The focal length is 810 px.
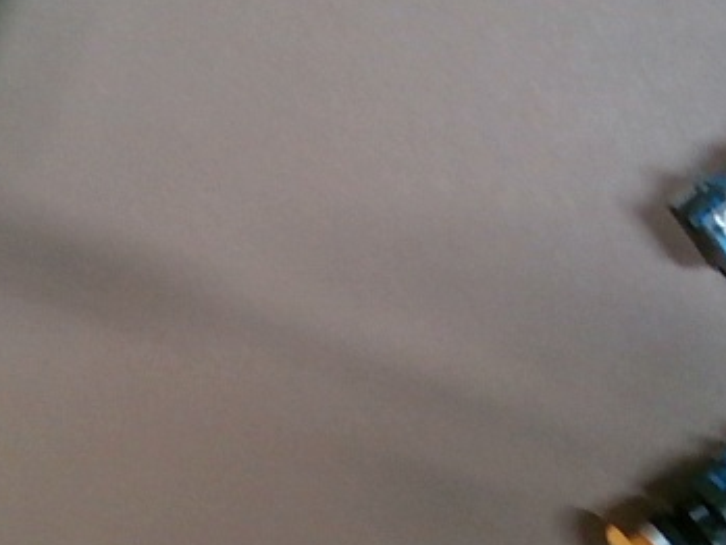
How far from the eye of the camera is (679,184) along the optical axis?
310 mm

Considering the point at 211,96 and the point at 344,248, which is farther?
the point at 344,248

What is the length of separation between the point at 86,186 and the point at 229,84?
63 mm

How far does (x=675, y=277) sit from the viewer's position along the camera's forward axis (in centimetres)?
32.0

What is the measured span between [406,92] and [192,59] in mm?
76

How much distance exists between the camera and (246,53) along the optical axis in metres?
0.28

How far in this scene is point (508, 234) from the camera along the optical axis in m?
0.31

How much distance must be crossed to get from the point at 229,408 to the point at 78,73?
0.14 m

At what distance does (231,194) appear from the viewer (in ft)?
0.95

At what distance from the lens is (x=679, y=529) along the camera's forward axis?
0.33m

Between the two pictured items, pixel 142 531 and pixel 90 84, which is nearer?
pixel 90 84

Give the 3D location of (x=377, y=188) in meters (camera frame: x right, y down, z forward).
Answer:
(0.005, -0.030, 0.297)

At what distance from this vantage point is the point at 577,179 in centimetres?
30.5

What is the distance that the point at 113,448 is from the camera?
31.1 cm

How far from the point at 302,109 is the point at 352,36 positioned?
30 millimetres

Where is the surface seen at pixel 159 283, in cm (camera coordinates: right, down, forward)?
(-7.6, 0.4, 29.6)

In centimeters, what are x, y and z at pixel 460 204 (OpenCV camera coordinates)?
(3.5, -2.5, 30.2)

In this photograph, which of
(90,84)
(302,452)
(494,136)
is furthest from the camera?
(302,452)

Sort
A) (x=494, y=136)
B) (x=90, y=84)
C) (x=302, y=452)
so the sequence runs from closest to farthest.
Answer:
(x=90, y=84) → (x=494, y=136) → (x=302, y=452)

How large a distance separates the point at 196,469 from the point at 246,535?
37 mm

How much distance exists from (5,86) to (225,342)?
12.1 centimetres

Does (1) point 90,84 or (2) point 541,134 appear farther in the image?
(2) point 541,134

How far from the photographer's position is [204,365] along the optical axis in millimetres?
306
